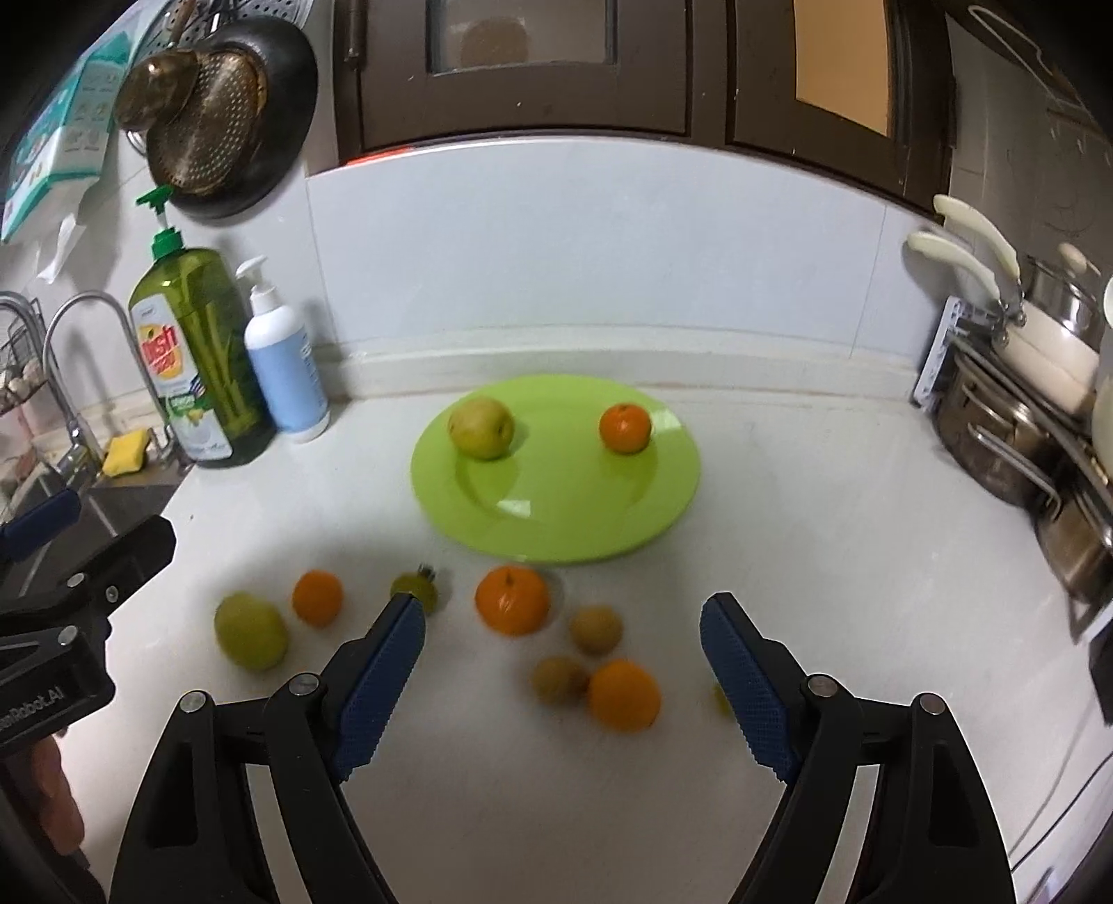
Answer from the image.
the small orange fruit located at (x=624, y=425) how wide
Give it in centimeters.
4.1 centimeters
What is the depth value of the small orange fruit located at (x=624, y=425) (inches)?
12.8 inches
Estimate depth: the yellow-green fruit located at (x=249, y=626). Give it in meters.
0.185 meters
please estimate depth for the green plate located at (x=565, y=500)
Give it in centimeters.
30.7 centimeters
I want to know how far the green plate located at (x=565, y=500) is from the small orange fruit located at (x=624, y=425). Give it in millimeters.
74 millimeters
